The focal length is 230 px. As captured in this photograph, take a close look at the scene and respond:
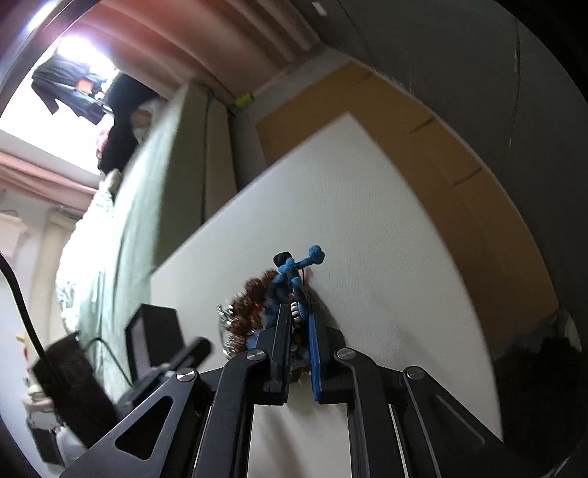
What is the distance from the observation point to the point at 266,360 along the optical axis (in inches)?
3.07

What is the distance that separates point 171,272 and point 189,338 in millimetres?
124

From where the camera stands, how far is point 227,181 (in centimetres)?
82.9

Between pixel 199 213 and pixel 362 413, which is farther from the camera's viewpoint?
pixel 199 213

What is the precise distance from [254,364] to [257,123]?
134.3 centimetres

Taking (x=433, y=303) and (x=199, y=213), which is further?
(x=199, y=213)

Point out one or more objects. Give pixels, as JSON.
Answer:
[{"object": "brown bracelet", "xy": [254, 298]}, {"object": "blue bracelet", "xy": [294, 276]}]

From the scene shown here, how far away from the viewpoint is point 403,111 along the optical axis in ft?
2.110

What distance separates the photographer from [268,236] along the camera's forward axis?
22.6cm

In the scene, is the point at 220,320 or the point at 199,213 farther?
the point at 199,213

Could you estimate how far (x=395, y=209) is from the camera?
15.7cm

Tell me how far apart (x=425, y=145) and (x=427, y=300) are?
2.173ft

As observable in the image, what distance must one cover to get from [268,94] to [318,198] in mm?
1398

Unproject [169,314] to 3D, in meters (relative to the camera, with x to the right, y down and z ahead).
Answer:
(-0.184, 0.089, 0.283)

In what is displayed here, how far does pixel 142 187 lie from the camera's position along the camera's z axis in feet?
2.169

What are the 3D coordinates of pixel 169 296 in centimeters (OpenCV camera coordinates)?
(-20.6, 7.1, 32.0)

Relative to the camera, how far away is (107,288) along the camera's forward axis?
0.719 m

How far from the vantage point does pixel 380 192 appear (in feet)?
0.546
